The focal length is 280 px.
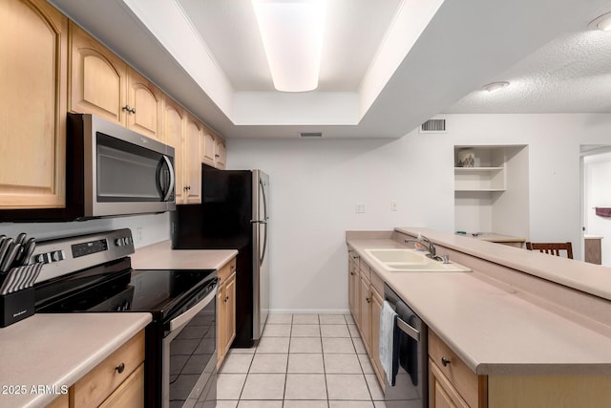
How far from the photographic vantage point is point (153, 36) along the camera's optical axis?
4.32 ft

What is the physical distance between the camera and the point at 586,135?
342cm

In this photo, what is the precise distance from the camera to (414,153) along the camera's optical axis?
11.3 ft

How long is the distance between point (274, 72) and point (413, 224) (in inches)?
95.7

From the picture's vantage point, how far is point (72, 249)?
1.39 m

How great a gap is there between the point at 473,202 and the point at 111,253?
13.1ft

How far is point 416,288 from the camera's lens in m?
1.47

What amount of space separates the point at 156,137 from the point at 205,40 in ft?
2.52

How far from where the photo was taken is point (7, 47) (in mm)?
893

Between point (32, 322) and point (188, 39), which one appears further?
point (188, 39)

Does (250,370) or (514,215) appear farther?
(514,215)

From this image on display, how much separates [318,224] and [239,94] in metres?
1.69

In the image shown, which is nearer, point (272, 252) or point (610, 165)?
point (272, 252)

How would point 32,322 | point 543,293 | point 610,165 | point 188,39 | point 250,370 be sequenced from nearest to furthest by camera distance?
point 32,322 → point 543,293 → point 188,39 → point 250,370 → point 610,165

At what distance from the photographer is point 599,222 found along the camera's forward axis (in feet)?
19.0

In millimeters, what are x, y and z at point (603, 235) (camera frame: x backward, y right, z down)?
(-5762, 6103, 644)

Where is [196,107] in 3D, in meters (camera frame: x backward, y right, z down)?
(-2.29, -0.89, -0.78)

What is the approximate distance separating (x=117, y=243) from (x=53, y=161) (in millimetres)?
788

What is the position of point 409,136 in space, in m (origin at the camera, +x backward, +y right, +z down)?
(-3.47, 1.27, -0.83)

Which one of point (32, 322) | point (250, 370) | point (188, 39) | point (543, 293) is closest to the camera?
point (32, 322)

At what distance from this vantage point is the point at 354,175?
3.43 meters

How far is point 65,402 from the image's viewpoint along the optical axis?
0.74m

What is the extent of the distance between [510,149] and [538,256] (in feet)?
8.62
